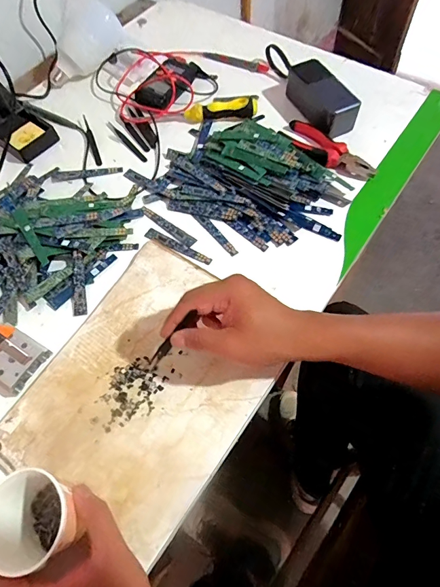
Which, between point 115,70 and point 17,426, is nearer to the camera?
point 17,426

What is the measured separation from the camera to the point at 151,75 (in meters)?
0.640

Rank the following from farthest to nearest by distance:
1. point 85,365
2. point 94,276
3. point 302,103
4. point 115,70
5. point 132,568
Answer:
1. point 115,70
2. point 302,103
3. point 94,276
4. point 85,365
5. point 132,568

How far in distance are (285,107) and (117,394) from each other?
52.0 centimetres

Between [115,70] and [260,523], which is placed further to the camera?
[260,523]

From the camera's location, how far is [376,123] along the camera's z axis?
60.0cm

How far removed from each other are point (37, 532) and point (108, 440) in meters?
0.094

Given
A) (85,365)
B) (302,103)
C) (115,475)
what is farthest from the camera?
(302,103)

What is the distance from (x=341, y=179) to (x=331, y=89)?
14.9 cm

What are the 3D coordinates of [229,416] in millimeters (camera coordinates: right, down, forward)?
(10, 129, 397)

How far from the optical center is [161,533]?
1.136 feet

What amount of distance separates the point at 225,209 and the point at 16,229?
27.6cm

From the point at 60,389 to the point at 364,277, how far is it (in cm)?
104.1

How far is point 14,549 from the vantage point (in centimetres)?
29.6

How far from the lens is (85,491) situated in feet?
1.068

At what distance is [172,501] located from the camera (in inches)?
14.12

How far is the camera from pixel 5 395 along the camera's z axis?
0.422 metres

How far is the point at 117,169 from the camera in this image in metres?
0.577

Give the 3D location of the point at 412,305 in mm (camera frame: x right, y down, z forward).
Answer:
(609, 38, 1205)

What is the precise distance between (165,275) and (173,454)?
0.208m

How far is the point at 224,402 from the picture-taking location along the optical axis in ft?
1.323

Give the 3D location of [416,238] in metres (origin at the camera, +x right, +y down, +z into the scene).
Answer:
(0.651, -0.183, 1.260)

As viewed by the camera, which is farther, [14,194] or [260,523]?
[260,523]
